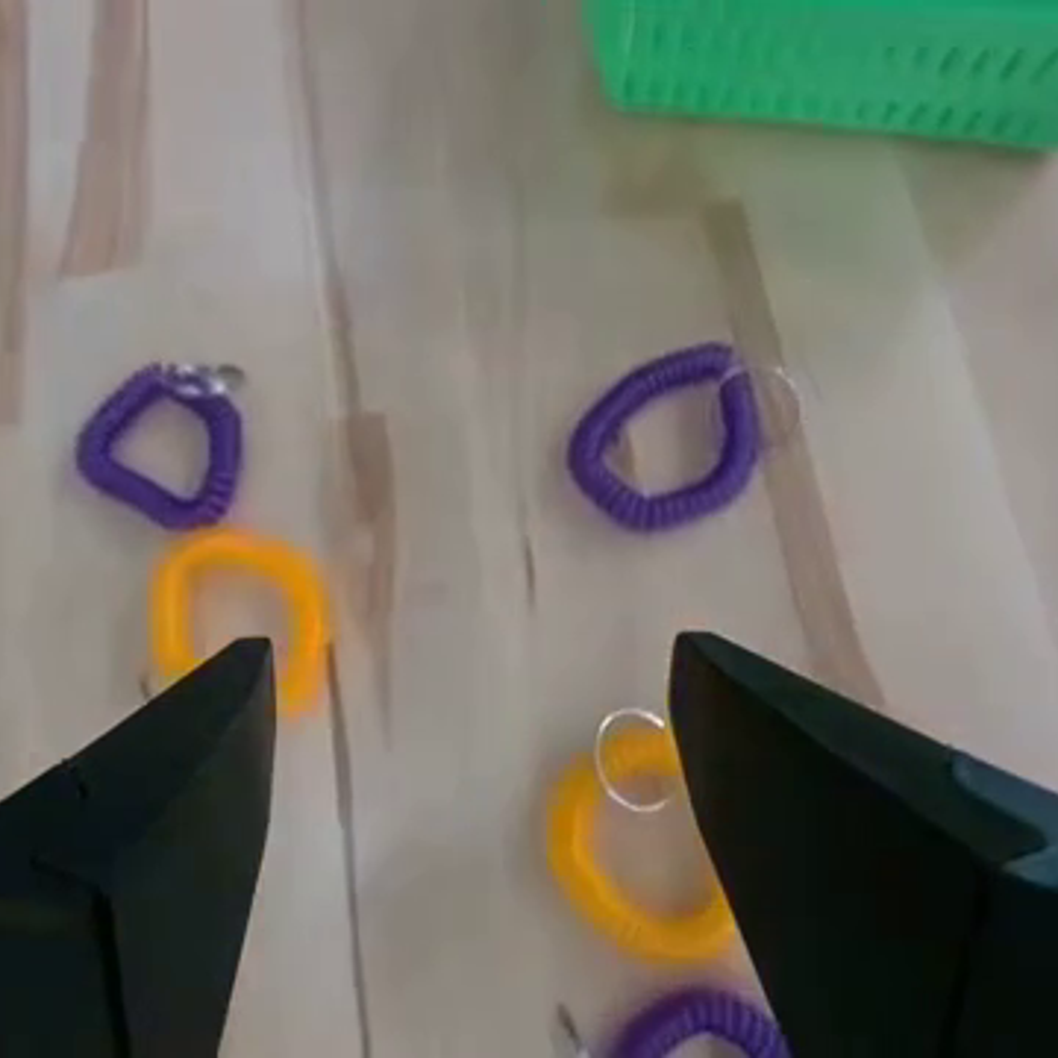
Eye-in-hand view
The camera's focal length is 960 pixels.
### From the purple spring keychain at <695, 365>, how far is the basket at <983, 72> (cm)? Return JSON.
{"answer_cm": 9.8}

### 10cm of clearance, enough for the purple spring keychain at <695, 365>? Return JSON.
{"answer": true}

### The purple spring keychain at <695, 365> is how far from the camera (cm)? Return JSON.
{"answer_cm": 25.4}

